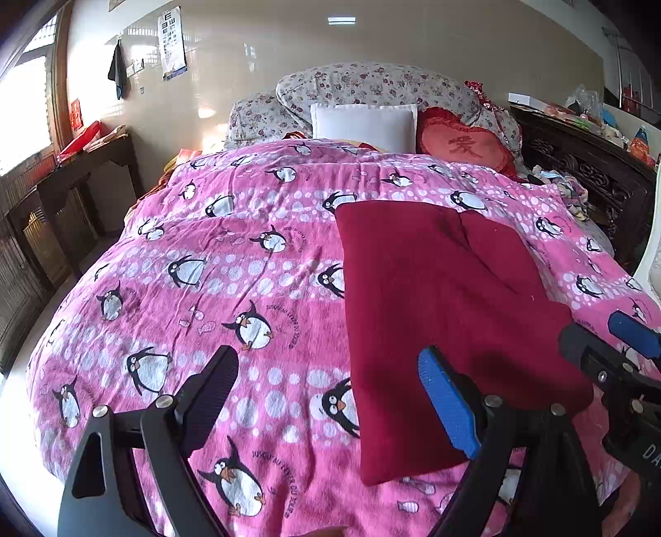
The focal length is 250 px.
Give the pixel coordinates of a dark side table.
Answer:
(79, 182)

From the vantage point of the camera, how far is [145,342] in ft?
0.665

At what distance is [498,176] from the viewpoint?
1.604ft

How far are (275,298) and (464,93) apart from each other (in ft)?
3.803

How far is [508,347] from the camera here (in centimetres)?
12.6

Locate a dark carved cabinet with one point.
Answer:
(587, 174)

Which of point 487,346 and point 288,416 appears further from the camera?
point 288,416

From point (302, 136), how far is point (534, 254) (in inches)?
33.25

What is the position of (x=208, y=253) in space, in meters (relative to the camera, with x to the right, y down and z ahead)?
(-0.156, -0.032, 0.304)

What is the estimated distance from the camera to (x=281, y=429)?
15.9 cm

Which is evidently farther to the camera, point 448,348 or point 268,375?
point 268,375

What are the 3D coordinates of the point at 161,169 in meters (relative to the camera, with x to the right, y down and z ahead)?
(-1.158, -0.745, 1.364)

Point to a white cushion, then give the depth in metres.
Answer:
(364, 124), 0.776 metres

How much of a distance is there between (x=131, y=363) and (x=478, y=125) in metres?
1.283

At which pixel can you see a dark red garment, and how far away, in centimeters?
(438, 298), 16.7 centimeters

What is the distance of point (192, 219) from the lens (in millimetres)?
360

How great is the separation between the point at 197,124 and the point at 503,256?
64.61 inches

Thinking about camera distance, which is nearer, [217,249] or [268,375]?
[268,375]

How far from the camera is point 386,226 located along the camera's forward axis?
226mm

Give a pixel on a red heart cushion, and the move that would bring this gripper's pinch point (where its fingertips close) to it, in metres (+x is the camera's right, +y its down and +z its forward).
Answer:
(463,145), offset (0.501, -0.527, 0.624)

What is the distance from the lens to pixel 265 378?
190mm

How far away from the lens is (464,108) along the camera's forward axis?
794 millimetres

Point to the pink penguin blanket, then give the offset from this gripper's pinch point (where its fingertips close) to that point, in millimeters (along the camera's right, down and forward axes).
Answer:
[231, 264], offset (-118, -50, 164)
